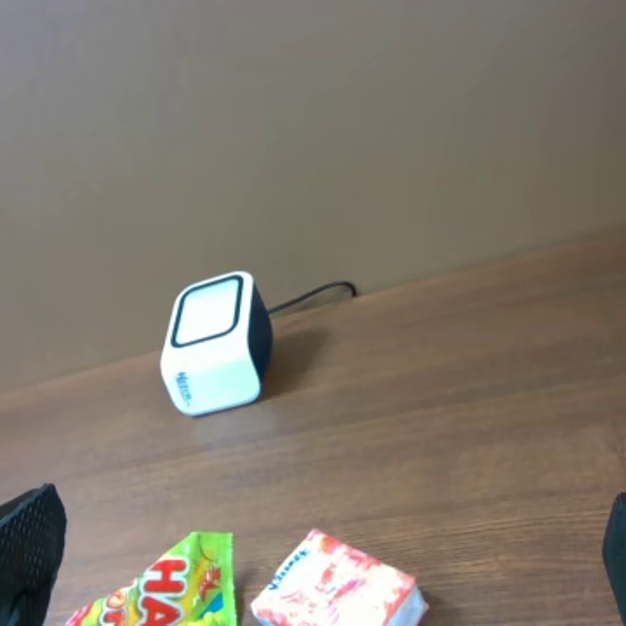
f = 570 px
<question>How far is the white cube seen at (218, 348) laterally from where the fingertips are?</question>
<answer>Left by 0.106 m.</answer>
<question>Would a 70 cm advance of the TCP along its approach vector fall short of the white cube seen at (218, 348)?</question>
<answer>Nope.</answer>
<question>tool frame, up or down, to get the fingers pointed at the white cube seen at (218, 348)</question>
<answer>Down.</answer>
